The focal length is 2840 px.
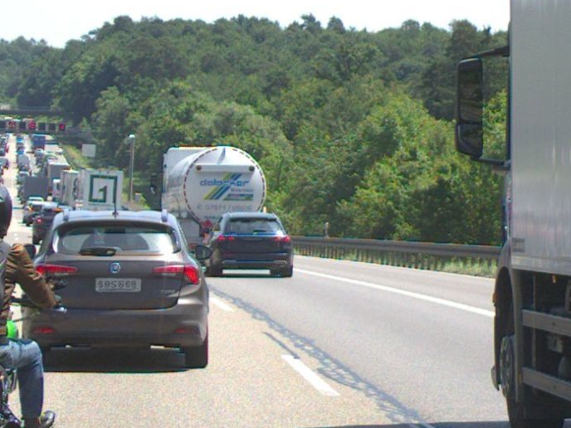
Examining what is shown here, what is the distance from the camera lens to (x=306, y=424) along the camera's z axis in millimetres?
20125

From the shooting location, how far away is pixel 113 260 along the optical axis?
25461mm

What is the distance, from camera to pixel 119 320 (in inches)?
989

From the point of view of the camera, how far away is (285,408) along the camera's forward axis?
862 inches

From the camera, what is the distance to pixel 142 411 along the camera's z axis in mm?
21269

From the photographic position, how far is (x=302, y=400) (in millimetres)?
22796

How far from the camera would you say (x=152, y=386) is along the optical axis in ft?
79.8

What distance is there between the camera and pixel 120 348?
86.0ft

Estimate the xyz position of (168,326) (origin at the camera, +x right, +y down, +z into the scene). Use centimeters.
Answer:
(-104, 100, 2535)

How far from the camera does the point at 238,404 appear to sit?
879 inches
